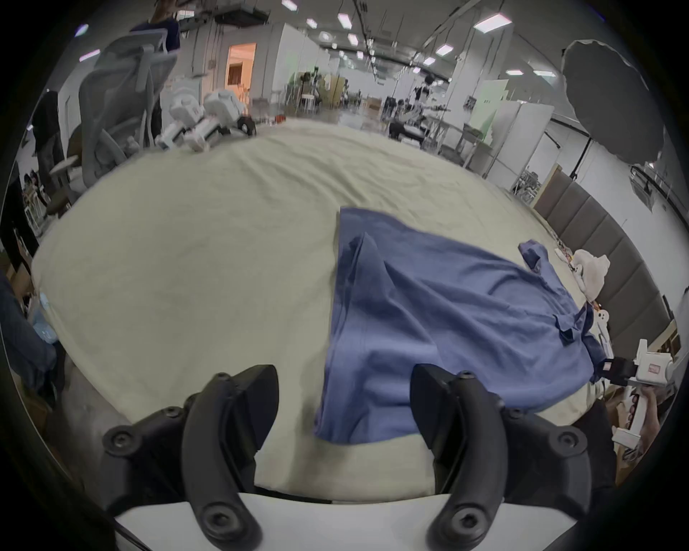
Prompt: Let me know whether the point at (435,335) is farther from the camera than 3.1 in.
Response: Yes

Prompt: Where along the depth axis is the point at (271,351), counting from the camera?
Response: 6.0 in

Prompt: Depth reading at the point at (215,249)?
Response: 8.1 in

